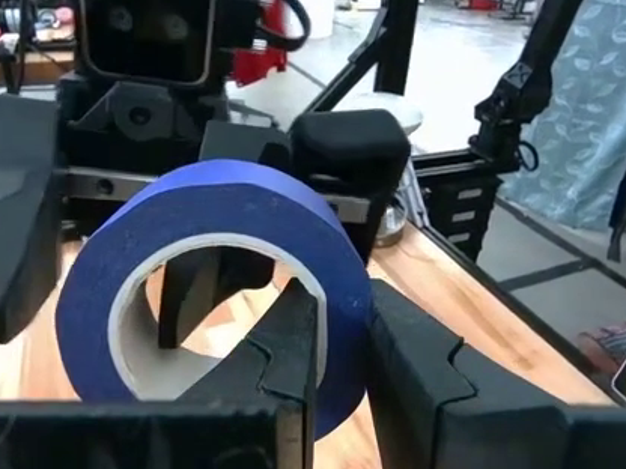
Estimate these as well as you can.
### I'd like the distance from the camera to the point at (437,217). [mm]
920

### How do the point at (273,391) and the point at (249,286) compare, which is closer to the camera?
point at (273,391)

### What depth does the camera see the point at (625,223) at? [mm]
2687

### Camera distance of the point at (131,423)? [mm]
34

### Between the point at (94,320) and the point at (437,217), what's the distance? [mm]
871

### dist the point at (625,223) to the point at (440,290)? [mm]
2623

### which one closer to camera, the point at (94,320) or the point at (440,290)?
point at (94,320)

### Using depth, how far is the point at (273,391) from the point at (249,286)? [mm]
110

